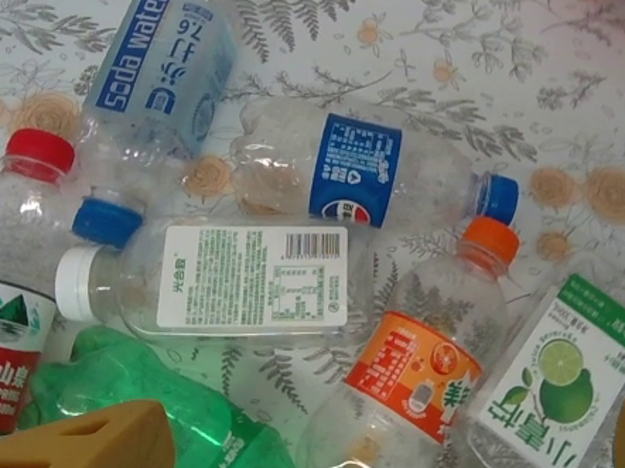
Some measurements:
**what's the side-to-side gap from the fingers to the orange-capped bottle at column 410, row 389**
right: 0.9cm

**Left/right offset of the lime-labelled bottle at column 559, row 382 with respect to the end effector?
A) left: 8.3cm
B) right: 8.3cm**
B) right: 8.3cm

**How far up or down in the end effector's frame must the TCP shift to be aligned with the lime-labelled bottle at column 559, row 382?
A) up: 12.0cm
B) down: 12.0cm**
B) down: 12.0cm

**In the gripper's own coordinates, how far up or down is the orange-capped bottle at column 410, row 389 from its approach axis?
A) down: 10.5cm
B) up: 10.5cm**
A) down: 10.5cm

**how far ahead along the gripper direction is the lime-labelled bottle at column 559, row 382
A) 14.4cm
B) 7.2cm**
A) 14.4cm

